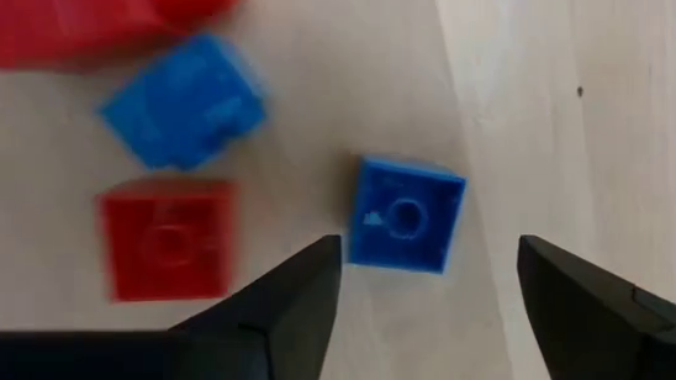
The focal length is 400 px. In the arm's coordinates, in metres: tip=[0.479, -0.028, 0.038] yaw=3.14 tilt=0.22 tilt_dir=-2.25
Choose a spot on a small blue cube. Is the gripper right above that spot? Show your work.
Small blue cube: at (406, 214)
Going straight down, the gripper lands at: (414, 223)
Gap right in the picture: about -0.003 m
Gap up in the picture: about 0.003 m
Picture right, in the arm's axes = (cos(yaw), sin(yaw)) = (cos(3.14), sin(3.14)) = (-1.000, 0.002)
Picture up, in the arm's axes = (-sin(yaw), cos(yaw)) = (-0.002, -1.000)
Move = gap right * picture right + gap up * picture up = -0.003 * (-1.000, 0.002) + 0.003 * (-0.002, -1.000) = (0.003, -0.003) m
Target = tip + move = (0.479, -0.028) + (0.003, -0.003) = (0.482, -0.031) m
Length of the move = sqrt(0.003^2 + (-0.003)^2) = 0.004 m
Lined up (within 0.02 m)? 0.004 < 0.02, so yes
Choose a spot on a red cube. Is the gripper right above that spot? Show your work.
Red cube: at (167, 239)
Going straight down, the gripper lands at: (414, 223)
Gap right in the picture: about -0.075 m
Gap up in the picture: about -0.001 m
Picture right, in the arm's axes = (cos(yaw), sin(yaw)) = (cos(3.14), sin(3.14)) = (-1.000, 0.002)
Picture up, in the arm's axes = (-sin(yaw), cos(yaw)) = (-0.002, -1.000)
Move = gap right * picture right + gap up * picture up = -0.075 * (-1.000, 0.002) + (-0.001) * (-0.002, -1.000) = (0.075, 0.001) m
Target = tip + move = (0.479, -0.028) + (0.075, 0.001) = (0.554, -0.027) m
Length of the move = sqrt(0.075^2 + 0.001^2) = 0.075 m
Lined up (within 0.02 m)? 0.075 >= 0.02, so no
